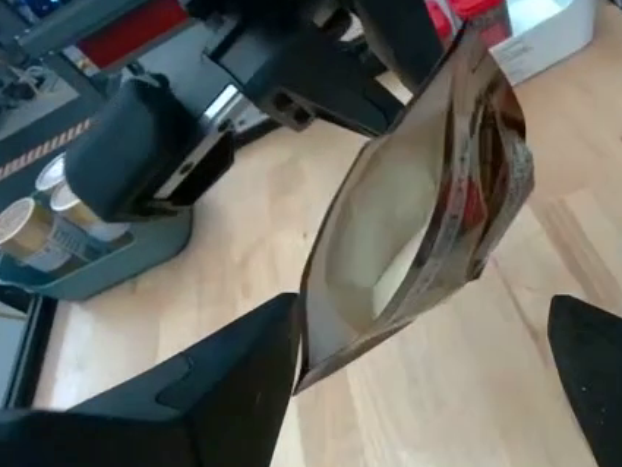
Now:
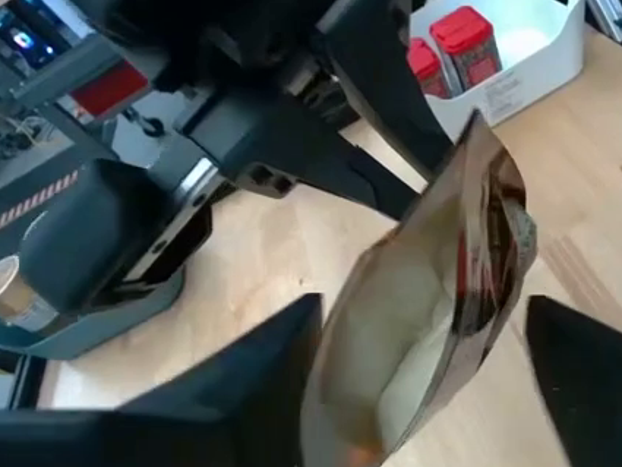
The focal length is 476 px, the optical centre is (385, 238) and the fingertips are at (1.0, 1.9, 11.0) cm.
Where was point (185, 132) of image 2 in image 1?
[214, 57]
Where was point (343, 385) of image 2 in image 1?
[343, 273]
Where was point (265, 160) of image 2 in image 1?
[287, 84]
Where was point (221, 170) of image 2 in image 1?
[246, 95]
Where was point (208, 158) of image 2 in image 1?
[234, 84]
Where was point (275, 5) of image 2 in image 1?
out of view
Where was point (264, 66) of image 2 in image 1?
out of view
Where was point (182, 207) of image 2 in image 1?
[208, 130]
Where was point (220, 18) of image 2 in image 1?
out of view
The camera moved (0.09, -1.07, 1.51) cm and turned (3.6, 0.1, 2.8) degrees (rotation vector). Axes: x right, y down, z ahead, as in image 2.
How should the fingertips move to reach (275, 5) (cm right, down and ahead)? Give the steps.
In image 1: out of view, so can't triangulate
Estimated depth ≈ 12.8 cm
Right of the camera = (x - centre x) × depth / focal length = (275 - 385) × 12.8 / 476 = -3.0 cm
Down from the camera = (y - centre y) × depth / focal length = (5 - 238) × 12.8 / 476 = -6.3 cm
Offset = (right, down, depth) - fingertips = (-3.0, -6.3, 12.8) - (1.0, 1.9, 11.0) = (-4.0, -8.2, 1.8) cm
Would the fingertips close on that exact spot? no
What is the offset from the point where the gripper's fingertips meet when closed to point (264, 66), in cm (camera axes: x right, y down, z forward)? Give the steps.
In image 1: out of view, so can't triangulate
Estimated depth ≈ 13.3 cm
Right of the camera = (x - centre x) × depth / focal length = (264 - 385) × 13.3 / 476 = -3.4 cm
Down from the camera = (y - centre y) × depth / focal length = (66 - 238) × 13.3 / 476 = -4.8 cm
Offset = (right, down, depth) - fingertips = (-3.4, -4.8, 13.3) - (1.0, 1.9, 11.0) = (-4.4, -6.7, 2.3) cm
Would the fingertips close on that exact spot? no
